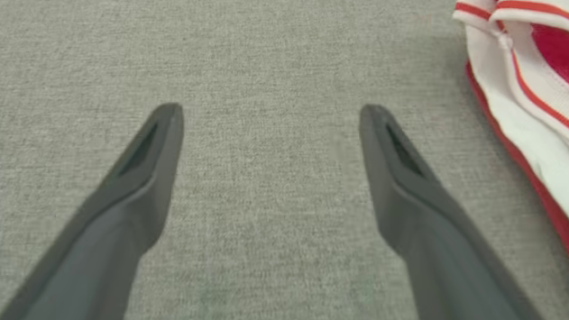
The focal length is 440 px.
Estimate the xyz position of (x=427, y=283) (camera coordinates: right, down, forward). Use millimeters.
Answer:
(23, 20, 76)

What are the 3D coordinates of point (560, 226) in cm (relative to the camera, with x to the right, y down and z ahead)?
(10.0, 2.4, 16.8)

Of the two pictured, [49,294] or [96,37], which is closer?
[49,294]

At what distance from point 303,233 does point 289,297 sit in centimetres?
2.3

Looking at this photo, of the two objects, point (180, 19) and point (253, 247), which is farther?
point (180, 19)

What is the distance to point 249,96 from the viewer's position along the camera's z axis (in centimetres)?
19.8

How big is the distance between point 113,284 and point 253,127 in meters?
0.122

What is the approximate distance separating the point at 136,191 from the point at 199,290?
0.080 m

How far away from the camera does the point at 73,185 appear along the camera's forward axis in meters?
0.166

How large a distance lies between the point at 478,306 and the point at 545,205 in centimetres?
12.7

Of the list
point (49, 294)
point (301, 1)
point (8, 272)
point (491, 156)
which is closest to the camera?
point (49, 294)

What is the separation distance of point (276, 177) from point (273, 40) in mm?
84

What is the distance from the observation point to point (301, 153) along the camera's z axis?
0.181m

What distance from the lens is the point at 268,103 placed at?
7.72 inches

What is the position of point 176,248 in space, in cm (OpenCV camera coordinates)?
(-3.7, 3.0, 15.6)

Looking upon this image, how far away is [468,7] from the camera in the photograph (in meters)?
0.202

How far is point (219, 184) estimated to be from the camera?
0.560 feet

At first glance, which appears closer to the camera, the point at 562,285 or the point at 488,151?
the point at 562,285

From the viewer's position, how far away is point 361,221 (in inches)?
6.54

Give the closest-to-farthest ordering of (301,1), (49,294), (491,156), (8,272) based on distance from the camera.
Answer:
(49,294)
(8,272)
(491,156)
(301,1)

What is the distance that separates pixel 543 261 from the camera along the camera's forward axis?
0.538ft

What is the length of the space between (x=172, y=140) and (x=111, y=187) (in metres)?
0.019

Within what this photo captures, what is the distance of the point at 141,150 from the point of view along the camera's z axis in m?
0.087
